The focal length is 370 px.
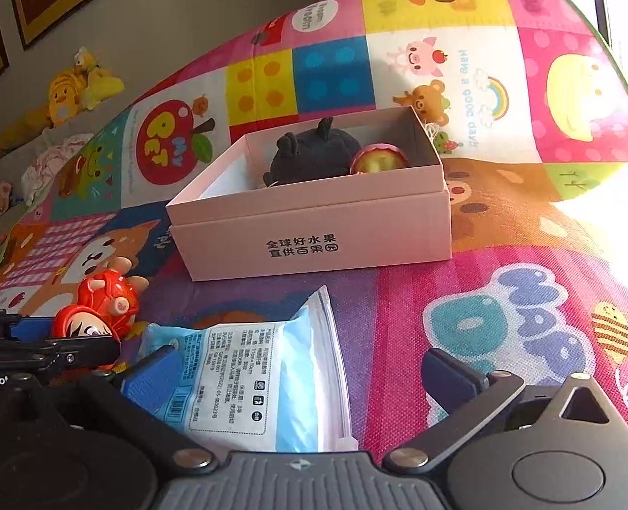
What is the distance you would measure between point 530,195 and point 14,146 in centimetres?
212.6

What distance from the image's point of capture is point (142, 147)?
516mm

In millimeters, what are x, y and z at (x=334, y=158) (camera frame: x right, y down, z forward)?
(19, -88, 327)

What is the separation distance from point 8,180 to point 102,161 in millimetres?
1590

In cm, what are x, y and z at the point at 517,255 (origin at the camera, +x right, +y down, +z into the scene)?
(14.0, 0.0, 22.5)

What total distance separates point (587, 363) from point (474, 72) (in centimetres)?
37.8

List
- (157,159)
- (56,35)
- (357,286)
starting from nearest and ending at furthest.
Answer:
(357,286), (157,159), (56,35)

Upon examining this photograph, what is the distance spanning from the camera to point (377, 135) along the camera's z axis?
1.265 feet

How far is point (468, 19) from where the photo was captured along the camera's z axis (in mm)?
371

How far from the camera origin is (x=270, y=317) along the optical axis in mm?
236

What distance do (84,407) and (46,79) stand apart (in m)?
2.023

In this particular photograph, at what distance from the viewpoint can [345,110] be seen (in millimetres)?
439

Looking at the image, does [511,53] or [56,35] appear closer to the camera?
[511,53]

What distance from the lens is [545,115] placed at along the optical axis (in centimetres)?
37.9

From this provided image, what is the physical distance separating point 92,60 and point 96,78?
119mm

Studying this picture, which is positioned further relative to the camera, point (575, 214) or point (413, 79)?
point (413, 79)

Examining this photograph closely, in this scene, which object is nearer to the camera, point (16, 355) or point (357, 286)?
point (16, 355)

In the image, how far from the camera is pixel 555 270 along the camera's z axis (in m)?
0.205

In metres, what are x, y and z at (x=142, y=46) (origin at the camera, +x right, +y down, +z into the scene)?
(-0.699, -0.868, 1.219)

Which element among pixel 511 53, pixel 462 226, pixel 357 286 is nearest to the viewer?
pixel 357 286

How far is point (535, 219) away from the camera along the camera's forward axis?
264 millimetres

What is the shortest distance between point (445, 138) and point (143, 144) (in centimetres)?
44.0

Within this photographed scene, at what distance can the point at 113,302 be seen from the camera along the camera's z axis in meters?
0.224
